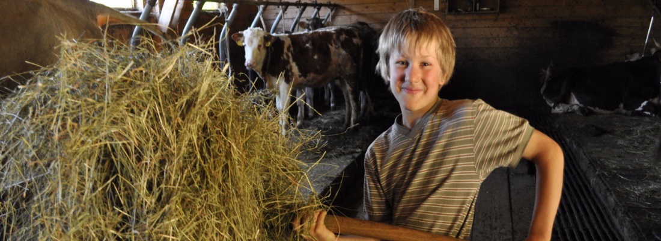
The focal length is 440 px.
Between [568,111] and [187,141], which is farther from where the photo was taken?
[568,111]

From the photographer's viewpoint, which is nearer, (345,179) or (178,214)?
(178,214)

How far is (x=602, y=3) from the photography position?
19.6 ft

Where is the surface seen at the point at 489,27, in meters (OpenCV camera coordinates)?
(2.36, -1.38, 6.56)

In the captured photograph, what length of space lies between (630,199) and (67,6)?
326 cm

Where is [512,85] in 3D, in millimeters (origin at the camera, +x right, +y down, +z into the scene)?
(2758, -532, 6680)

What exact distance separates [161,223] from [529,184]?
12.0ft

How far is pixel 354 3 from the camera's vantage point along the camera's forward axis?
7152mm

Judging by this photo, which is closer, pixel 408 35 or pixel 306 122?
pixel 408 35

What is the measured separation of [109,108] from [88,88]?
0.08m

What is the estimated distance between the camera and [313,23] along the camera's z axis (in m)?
6.86

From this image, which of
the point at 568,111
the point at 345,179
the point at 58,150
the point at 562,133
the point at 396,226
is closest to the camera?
the point at 58,150

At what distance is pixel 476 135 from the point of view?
1.27 m

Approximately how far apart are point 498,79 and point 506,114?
231 inches

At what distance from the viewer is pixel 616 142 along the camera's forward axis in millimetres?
4191

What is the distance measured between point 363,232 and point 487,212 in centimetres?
237

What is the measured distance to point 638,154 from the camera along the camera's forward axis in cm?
378

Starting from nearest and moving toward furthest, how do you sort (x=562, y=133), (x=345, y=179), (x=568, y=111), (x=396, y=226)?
(x=396, y=226), (x=345, y=179), (x=562, y=133), (x=568, y=111)

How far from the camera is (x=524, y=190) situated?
3689 millimetres

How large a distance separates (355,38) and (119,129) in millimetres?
5261

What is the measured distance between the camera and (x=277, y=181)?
1219 millimetres

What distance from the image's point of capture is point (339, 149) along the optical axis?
4.54m

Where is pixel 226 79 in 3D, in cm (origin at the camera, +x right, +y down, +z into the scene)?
(-27, -11, 117)
